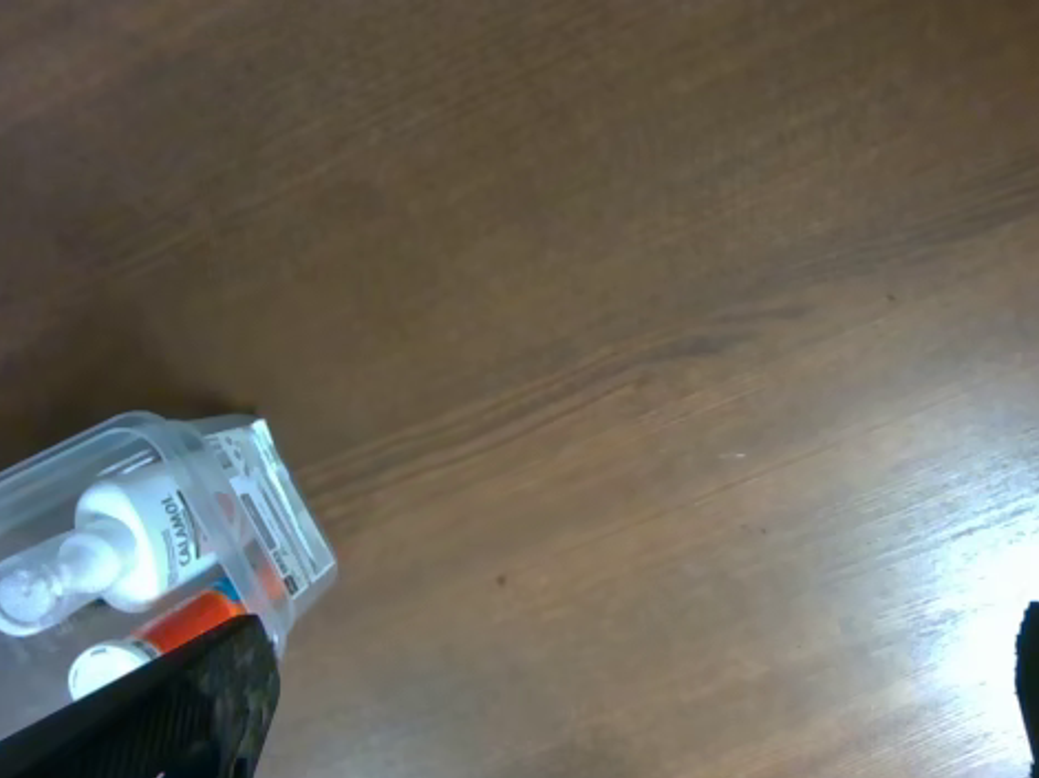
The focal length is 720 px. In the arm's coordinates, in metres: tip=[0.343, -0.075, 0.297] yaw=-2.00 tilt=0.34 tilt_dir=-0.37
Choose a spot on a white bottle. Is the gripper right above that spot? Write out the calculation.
White bottle: pixel (131, 552)
Going straight down, the gripper lands at: (632, 406)
Gap right in the image ~ -0.218 m
Gap up in the image ~ -0.053 m
Image right, in the arm's axes = (cos(yaw), sin(yaw)) = (cos(-2.00), sin(-2.00)) = (-0.416, -0.909)
Image up, in the arm's axes = (-sin(yaw), cos(yaw)) = (0.909, -0.416)
Move = gap right * image right + gap up * image up = -0.218 * (-0.416, -0.909) + (-0.053) * (0.909, -0.416) = (0.043, 0.220) m
Goal = tip + move = (0.343, -0.075) + (0.043, 0.220) = (0.386, 0.145) m
Distance to move = sqrt(0.043**2 + 0.220**2) = 0.224 m
Lined up (within 0.02 m)? 0.224 >= 0.02, so no
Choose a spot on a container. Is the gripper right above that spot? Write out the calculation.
Container: pixel (151, 514)
Going straight down, the gripper lands at: (632, 406)
Gap right in the image ~ -0.215 m
Gap up in the image ~ -0.039 m
Image right, in the arm's axes = (cos(yaw), sin(yaw)) = (cos(-2.00), sin(-2.00)) = (-0.416, -0.909)
Image up, in the arm's axes = (-sin(yaw), cos(yaw)) = (0.909, -0.416)
Move = gap right * image right + gap up * image up = -0.215 * (-0.416, -0.909) + (-0.039) * (0.909, -0.416) = (0.054, 0.212) m
Goal = tip + move = (0.343, -0.075) + (0.054, 0.212) = (0.397, 0.137) m
Distance to move = sqrt(0.054**2 + 0.212**2) = 0.219 m
Lined up (within 0.02 m)? 0.219 >= 0.02, so no
